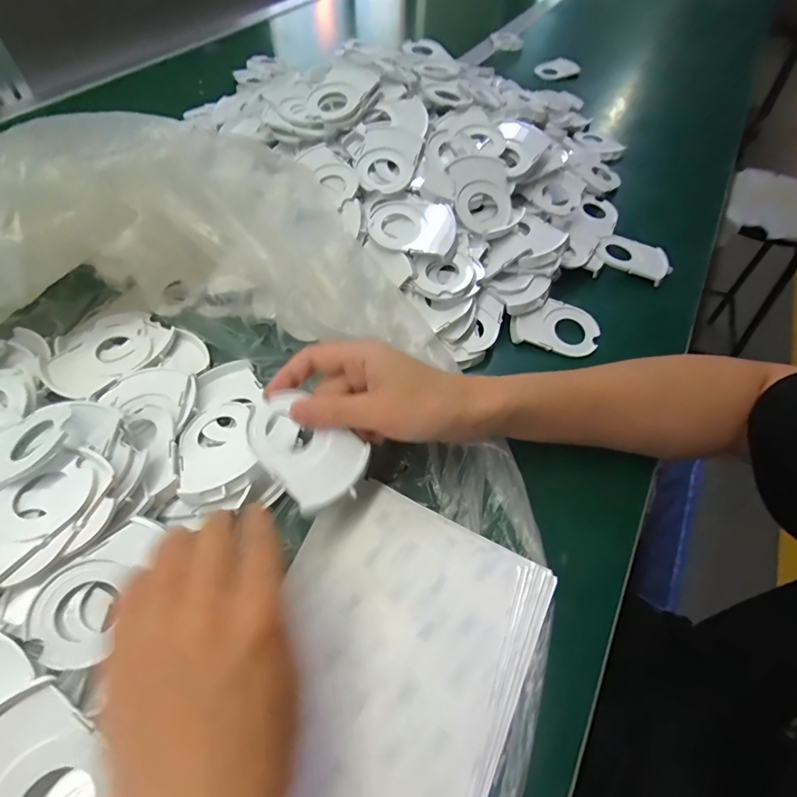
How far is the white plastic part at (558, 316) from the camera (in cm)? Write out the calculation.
Edge pixels: (511, 317), (597, 339)
Real size ≈ 8.3 cm
Size in pixels = sqrt((597 - 511)^2 + (339 - 317)^2) = 89 px
Focal length ≈ 430 px
Depth = focal length * real size / size in pixels = 430 * 8.3 / 89 = 40.1 cm
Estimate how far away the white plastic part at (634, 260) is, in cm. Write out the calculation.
Edge pixels: (600, 242), (671, 272)
Real size ≈ 8.4 cm
Size in pixels = sqrt((671 - 600)^2 + (272 - 242)^2) = 77 px
Depth = focal length * real size / size in pixels = 430 * 8.4 / 77 = 46.9 cm
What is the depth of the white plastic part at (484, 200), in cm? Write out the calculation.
Edge pixels: (481, 155), (481, 235)
Real size ≈ 7.4 cm
Size in pixels = 235 - 155 = 80 px
Depth = focal length * real size / size in pixels = 430 * 7.4 / 80 = 39.8 cm
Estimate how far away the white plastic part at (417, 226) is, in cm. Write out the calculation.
Edge pixels: (367, 220), (456, 229)
Real size ≈ 8.1 cm
Size in pixels = sqrt((456 - 367)^2 + (229 - 220)^2) = 89 px
Depth = focal length * real size / size in pixels = 430 * 8.1 / 89 = 39.1 cm
